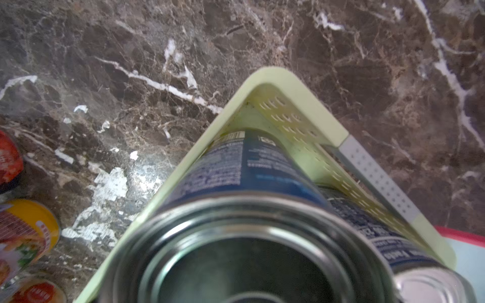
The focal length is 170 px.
The alignment correction needed for the dark-labelled can located at (428, 283) in the gripper's frame is 0.102 m right and 0.013 m down.
